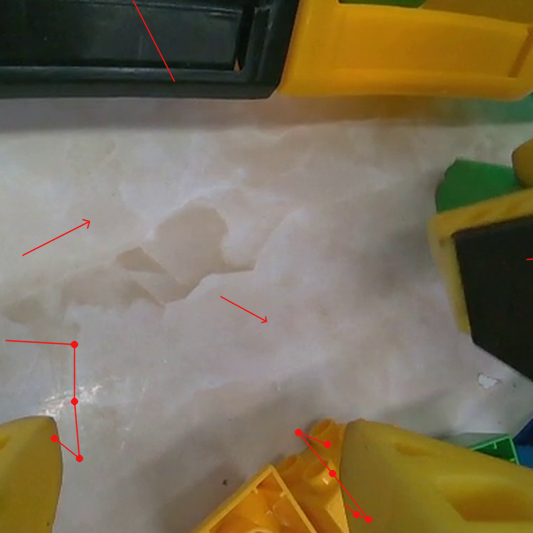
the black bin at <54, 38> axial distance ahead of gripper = 8 cm
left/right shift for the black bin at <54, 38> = left by 4 cm
